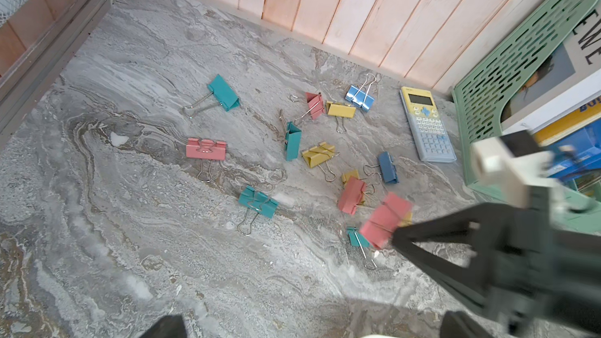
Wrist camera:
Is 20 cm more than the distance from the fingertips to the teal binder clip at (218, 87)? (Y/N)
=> N
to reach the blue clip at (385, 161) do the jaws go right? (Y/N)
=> Y
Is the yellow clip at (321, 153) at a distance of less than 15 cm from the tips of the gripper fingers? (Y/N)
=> N
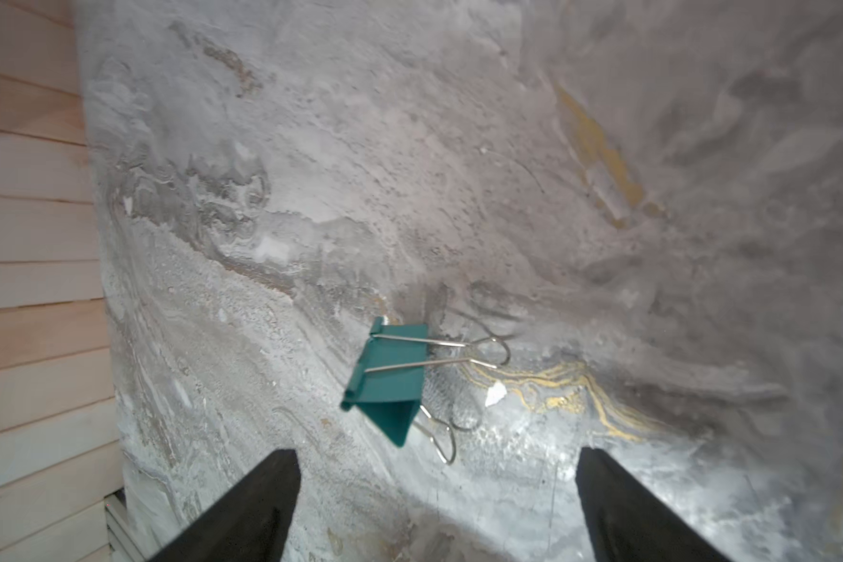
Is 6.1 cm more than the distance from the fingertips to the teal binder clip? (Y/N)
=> Y
